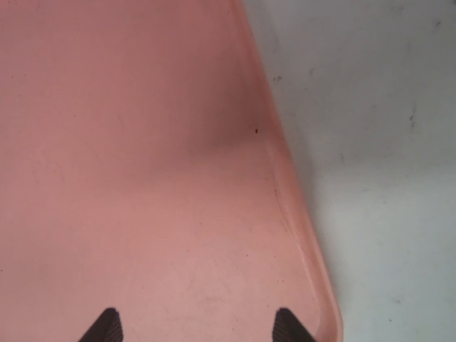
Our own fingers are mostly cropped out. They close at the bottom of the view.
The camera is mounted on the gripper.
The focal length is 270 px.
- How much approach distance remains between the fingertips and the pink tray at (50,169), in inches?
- around 4 in
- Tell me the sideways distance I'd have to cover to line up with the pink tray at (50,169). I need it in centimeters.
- left: 10 cm
